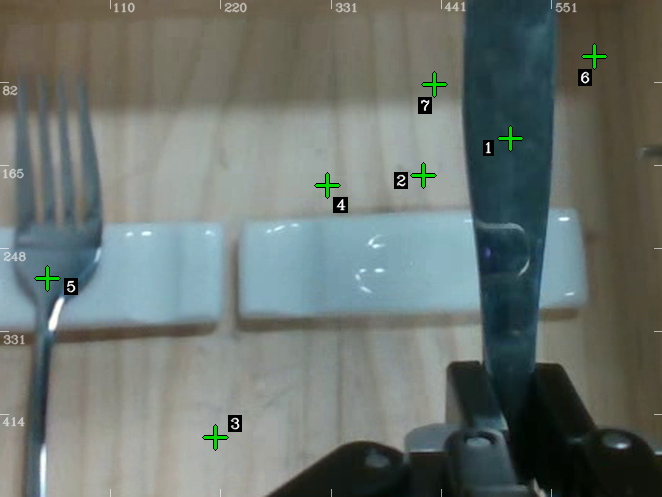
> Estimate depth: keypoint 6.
Close to 0.336 m.
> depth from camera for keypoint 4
Somewhere near 0.328 m.
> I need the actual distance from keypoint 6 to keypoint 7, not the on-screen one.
Around 0.059 m.
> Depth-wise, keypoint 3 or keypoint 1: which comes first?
Pretty sure it's keypoint 1.
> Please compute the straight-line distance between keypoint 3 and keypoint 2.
Just about 0.115 m.
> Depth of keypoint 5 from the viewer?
Depth: 0.309 m.
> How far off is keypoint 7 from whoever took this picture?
Looks like 0.336 m.
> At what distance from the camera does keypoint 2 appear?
0.328 m, roughly.
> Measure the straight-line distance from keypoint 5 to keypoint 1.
Approximately 0.188 m.
